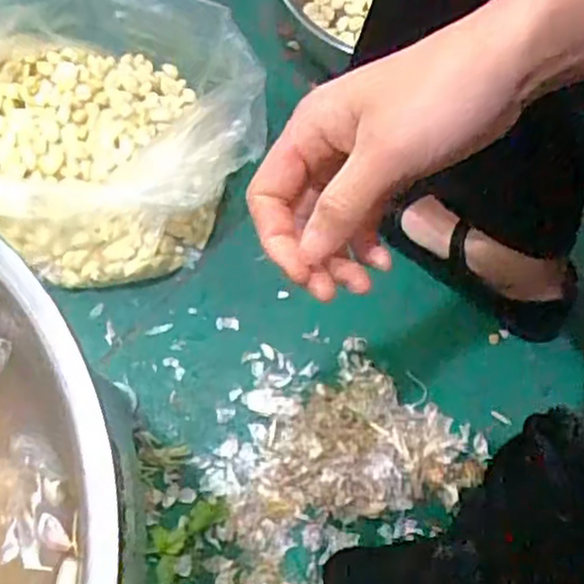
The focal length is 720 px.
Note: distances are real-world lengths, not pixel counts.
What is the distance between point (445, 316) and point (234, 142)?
0.254 metres

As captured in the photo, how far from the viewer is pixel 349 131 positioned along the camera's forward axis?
0.943 feet

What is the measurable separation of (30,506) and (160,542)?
0.344 metres

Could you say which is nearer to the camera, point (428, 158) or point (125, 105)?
point (428, 158)

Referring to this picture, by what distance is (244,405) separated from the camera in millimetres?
642

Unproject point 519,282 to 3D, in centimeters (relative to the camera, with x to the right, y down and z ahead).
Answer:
(19.8, -0.8, 63.9)

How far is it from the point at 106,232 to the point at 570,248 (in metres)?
0.391

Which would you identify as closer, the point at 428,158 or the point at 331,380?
the point at 428,158

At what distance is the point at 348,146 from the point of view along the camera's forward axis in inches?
11.50

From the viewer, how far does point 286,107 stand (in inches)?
30.70

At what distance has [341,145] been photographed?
0.960 feet

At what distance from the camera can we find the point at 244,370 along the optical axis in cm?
65.4

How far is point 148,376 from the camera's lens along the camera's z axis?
0.643 m

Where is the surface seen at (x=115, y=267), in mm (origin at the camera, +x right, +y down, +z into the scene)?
(-161, -22, 646)

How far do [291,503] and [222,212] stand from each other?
27.0 cm

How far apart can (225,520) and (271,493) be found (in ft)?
0.147

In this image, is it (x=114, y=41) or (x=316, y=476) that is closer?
(x=316, y=476)

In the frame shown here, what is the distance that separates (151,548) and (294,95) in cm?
47.6

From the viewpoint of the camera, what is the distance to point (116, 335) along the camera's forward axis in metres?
0.649

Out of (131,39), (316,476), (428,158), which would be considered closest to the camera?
(428,158)

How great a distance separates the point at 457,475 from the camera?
2.088 feet

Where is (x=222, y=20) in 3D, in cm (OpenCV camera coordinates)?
(-6.5, -25.0, 66.0)

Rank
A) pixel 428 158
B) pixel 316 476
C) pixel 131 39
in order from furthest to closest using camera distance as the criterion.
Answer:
pixel 131 39 → pixel 316 476 → pixel 428 158
